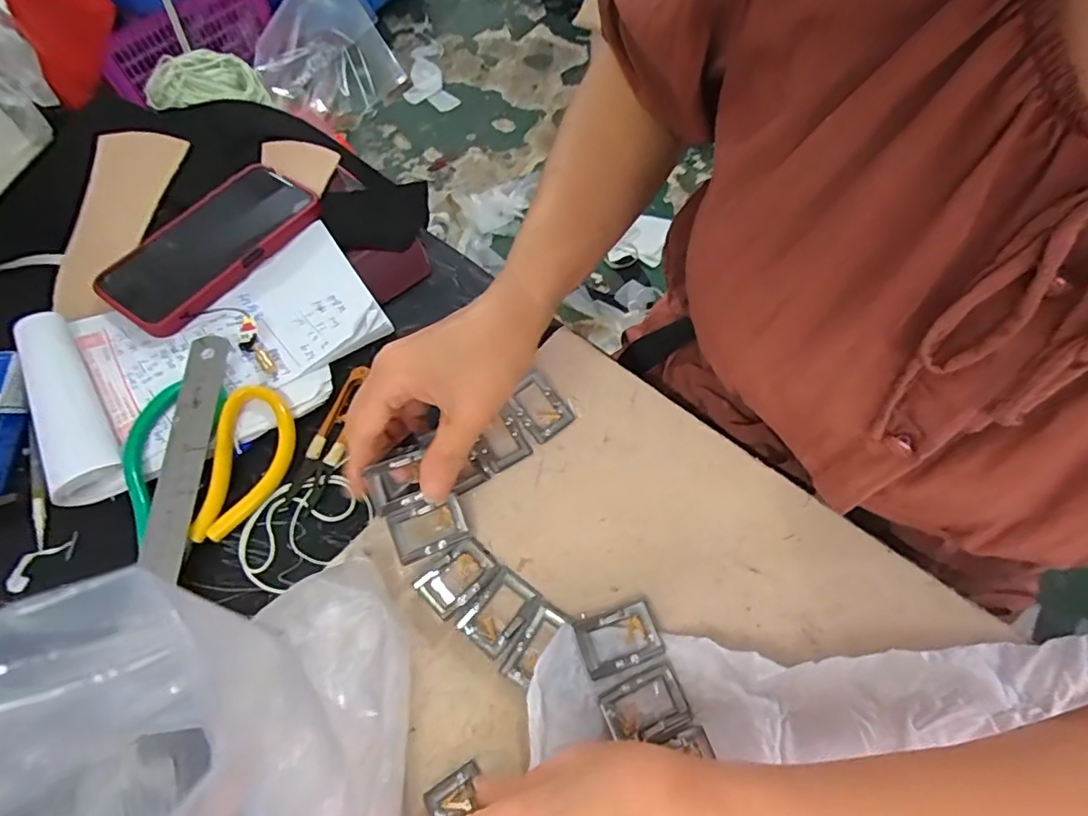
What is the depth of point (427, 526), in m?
0.315
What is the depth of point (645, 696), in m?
0.276
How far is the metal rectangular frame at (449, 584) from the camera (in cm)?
31.2
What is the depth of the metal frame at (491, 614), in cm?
30.4
